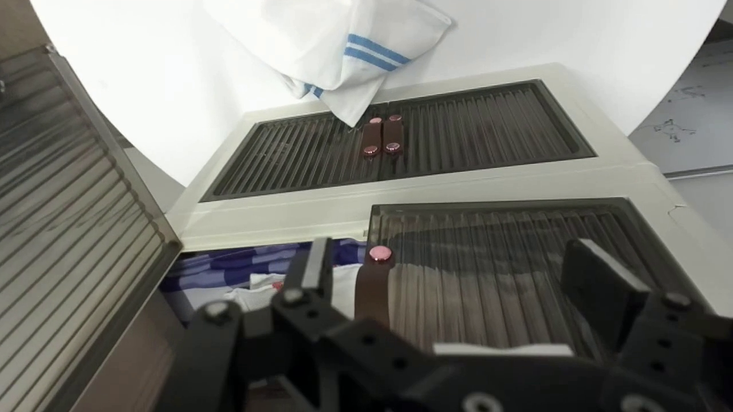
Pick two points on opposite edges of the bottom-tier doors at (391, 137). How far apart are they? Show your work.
True size ≈ 39.1 cm
Edge pixels: (231, 156), (568, 118)
Apparent size = √((568 - 231)² + (156 - 118)²) = 339 px
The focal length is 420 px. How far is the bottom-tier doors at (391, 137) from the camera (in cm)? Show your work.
Distance from the camera = focal length × true size / apparent size = 420 × 39.1 / 339 = 48.4 cm
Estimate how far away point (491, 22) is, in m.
0.554
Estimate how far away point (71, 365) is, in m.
0.289
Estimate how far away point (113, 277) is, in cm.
33.4
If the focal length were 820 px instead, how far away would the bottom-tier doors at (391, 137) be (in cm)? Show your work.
Distance from the camera = focal length × true size / apparent size = 820 × 39.1 / 339 = 94.6 cm
